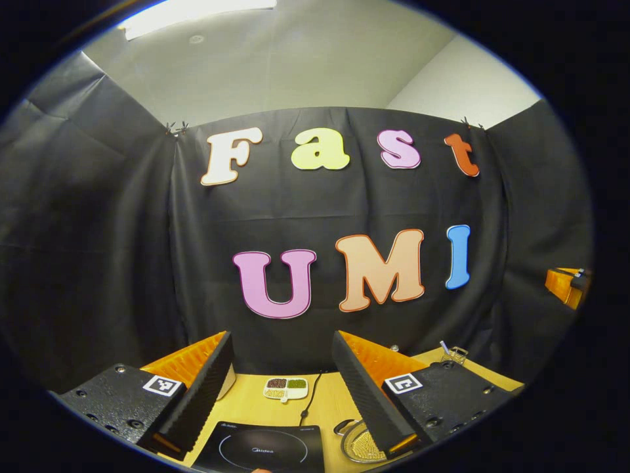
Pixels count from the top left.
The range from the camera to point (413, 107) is 162.8 cm.
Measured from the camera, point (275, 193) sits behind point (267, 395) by 27.4 cm.
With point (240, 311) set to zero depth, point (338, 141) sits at 12.0 cm.
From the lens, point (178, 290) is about 72.5 cm away.
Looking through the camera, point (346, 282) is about 74.0 cm away.
